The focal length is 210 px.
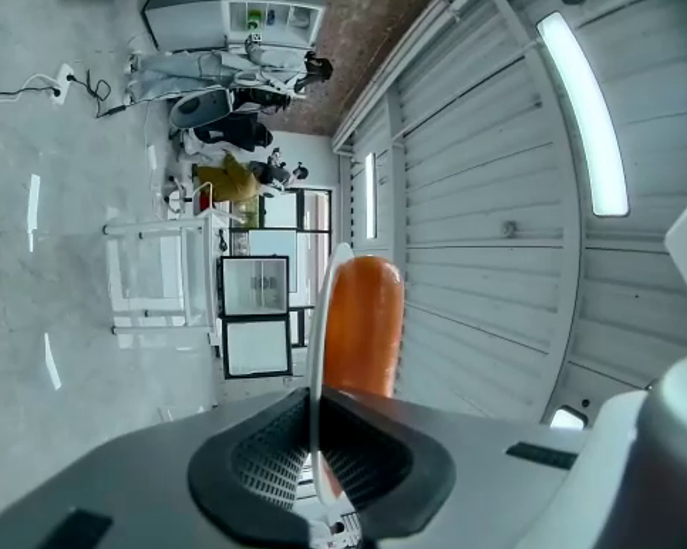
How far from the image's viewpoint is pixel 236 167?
2044 millimetres

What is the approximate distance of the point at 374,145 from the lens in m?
3.27

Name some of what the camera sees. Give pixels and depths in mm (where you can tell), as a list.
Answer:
- plate (320, 320)
- sausage (363, 326): 117 mm

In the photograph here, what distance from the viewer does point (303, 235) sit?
171.71 inches

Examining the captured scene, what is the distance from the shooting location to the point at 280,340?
1.32m

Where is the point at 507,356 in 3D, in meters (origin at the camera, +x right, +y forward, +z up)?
(1.349, 1.506, -0.641)

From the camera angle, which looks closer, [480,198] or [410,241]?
[480,198]

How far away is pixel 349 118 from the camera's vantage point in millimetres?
3239

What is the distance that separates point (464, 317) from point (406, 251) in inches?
44.13

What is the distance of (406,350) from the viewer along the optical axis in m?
2.75

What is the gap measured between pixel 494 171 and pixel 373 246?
2.17 meters

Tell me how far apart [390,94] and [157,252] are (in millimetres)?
3466

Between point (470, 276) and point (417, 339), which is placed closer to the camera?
point (470, 276)

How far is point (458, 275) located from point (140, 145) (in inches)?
122.59

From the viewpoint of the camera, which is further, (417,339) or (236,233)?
(236,233)

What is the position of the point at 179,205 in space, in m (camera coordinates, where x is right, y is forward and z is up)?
(-1.884, 2.026, 0.842)

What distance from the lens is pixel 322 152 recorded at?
413.3cm

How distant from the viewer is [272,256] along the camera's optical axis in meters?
1.35
